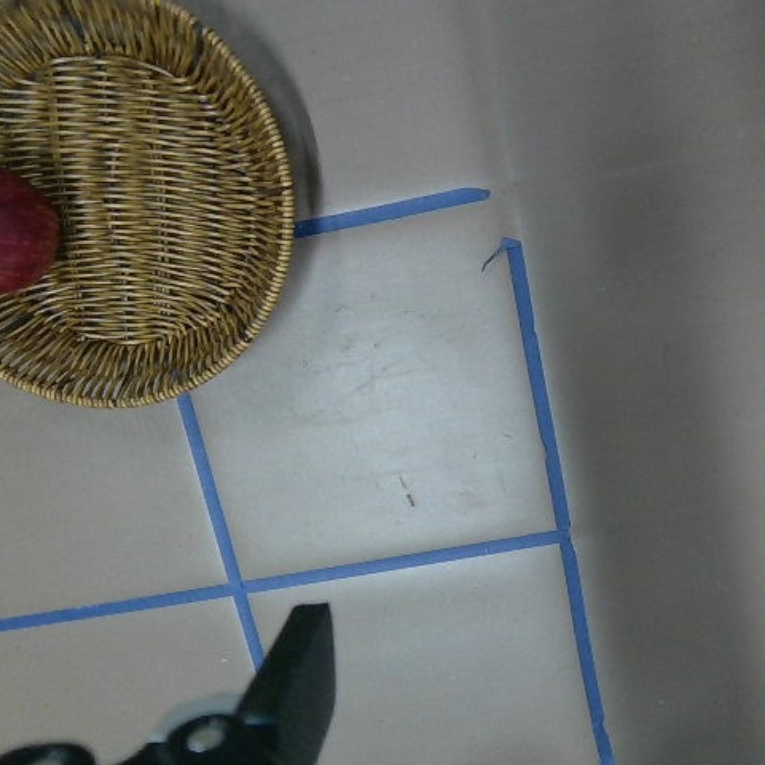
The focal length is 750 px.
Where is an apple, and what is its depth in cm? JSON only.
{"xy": [11, 222], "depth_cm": 42.6}
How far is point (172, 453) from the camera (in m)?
0.508
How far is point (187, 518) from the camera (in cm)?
52.0
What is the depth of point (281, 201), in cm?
43.4
